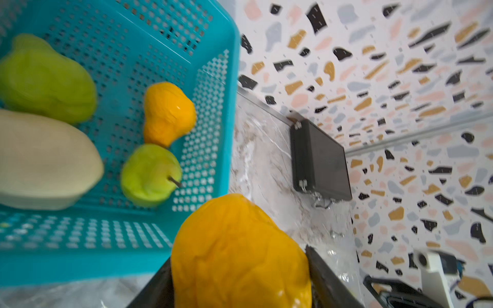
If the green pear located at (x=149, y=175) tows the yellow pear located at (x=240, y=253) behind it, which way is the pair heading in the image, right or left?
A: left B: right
A
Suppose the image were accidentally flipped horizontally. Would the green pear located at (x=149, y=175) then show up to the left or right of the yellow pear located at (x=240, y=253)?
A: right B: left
A
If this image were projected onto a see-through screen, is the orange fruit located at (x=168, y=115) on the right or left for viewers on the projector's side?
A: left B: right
A
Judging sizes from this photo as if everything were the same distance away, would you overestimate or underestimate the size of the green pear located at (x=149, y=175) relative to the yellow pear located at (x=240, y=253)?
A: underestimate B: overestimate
A
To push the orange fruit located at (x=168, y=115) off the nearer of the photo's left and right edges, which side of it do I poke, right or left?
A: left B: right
B
